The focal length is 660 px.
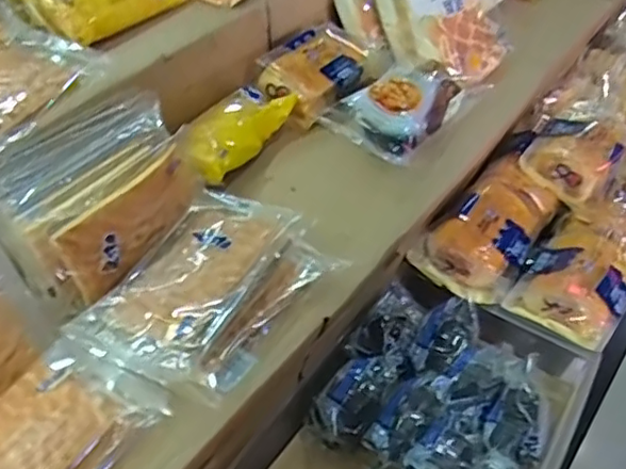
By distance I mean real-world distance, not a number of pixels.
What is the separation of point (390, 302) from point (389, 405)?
9.8 centimetres

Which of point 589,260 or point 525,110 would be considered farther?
point 525,110

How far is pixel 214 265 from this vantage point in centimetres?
47.7

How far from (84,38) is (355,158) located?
0.836ft

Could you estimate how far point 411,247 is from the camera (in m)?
0.652

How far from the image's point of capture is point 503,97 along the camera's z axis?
0.806 meters

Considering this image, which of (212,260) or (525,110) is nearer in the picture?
(212,260)

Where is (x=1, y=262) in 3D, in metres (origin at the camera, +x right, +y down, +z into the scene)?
(-0.206, 0.019, 0.439)

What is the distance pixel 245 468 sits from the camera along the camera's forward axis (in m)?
0.559

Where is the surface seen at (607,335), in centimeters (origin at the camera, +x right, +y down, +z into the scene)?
(26.0, 8.9, 58.7)

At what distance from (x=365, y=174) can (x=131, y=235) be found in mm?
220

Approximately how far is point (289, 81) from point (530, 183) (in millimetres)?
279

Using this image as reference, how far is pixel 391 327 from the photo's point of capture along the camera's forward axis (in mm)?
617

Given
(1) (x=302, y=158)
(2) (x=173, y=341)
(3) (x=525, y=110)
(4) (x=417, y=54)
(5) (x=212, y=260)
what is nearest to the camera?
(2) (x=173, y=341)

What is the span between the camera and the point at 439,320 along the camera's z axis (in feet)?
2.053

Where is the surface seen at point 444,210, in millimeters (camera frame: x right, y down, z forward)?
(133, -24, 672)

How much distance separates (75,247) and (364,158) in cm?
26.9

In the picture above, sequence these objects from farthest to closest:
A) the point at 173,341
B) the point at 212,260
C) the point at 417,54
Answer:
the point at 417,54
the point at 212,260
the point at 173,341

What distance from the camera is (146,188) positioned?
498mm

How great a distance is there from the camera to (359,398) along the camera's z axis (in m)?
0.573

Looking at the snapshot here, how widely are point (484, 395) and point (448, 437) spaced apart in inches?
1.99

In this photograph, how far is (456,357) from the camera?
2.008ft

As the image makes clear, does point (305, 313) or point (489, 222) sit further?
point (489, 222)
